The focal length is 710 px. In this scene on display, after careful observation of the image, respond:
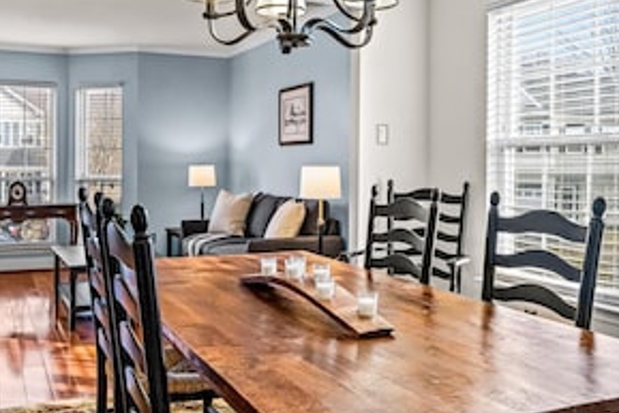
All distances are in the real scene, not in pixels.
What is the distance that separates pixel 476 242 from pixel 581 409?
2794 millimetres

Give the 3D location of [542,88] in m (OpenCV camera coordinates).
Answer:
(1.15, -0.59, 3.56)

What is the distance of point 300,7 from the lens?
247 cm

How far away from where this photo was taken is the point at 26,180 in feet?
25.2

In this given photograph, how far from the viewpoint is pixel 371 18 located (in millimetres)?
2277

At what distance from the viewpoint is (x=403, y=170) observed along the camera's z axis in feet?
14.2

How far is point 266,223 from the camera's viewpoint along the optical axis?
6.16m

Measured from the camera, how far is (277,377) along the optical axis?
139 centimetres

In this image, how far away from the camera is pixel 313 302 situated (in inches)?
76.3

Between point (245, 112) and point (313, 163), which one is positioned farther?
point (245, 112)

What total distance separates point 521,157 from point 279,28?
5.85 feet

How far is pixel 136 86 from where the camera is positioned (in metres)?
7.64

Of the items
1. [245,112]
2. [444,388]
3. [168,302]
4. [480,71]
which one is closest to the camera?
[444,388]

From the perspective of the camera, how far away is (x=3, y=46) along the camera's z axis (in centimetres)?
741

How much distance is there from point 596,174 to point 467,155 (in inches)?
34.4

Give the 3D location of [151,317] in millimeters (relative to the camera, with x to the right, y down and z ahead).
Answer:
(-299, 208, 1338)

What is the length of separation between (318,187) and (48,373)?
220cm

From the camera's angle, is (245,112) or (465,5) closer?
(465,5)

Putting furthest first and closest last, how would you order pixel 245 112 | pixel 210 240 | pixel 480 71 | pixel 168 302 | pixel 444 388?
pixel 245 112
pixel 210 240
pixel 480 71
pixel 168 302
pixel 444 388

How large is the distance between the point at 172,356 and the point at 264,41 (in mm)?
4941

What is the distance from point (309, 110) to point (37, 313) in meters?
2.73

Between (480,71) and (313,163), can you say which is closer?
(480,71)

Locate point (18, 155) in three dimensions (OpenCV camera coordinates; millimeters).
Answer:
(-3184, -567, 7657)
